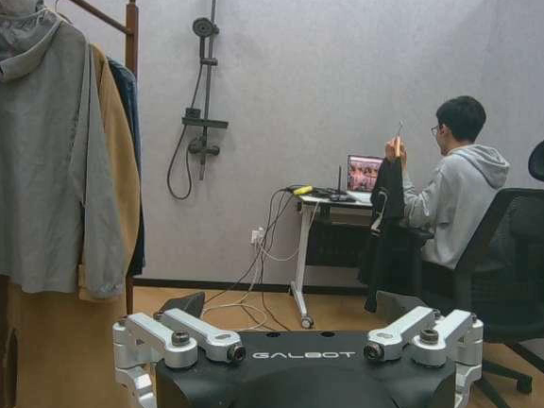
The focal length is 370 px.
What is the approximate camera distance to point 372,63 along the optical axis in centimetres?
245.1

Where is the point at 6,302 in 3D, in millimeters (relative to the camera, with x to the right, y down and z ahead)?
(-728, 271, 1007)

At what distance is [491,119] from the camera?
7.833 ft

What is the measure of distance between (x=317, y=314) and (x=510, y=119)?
1.674 m

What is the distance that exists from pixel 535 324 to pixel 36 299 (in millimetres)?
1739

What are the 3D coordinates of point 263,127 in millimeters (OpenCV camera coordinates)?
(-53, -497, 2437)

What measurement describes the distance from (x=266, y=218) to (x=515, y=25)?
1938 mm

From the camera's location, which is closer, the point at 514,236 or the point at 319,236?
the point at 514,236

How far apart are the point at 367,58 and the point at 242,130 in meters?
0.944

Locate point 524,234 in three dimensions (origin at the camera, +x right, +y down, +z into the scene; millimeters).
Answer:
(920, 112, 1345)

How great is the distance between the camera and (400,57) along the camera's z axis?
2.464 m

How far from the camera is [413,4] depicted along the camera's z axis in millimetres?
2418

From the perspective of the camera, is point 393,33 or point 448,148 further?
point 393,33

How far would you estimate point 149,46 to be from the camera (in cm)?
228.3

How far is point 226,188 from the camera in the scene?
2.472m

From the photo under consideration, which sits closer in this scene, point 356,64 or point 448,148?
point 448,148

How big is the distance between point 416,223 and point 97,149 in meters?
1.285

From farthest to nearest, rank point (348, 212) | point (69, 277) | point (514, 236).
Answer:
1. point (348, 212)
2. point (514, 236)
3. point (69, 277)

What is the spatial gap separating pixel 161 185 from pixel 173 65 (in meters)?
0.748

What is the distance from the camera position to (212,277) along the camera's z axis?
2559 mm

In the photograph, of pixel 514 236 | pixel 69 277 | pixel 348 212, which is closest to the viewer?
pixel 69 277

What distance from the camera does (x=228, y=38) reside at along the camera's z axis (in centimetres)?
232.6

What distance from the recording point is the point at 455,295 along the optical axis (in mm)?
1419
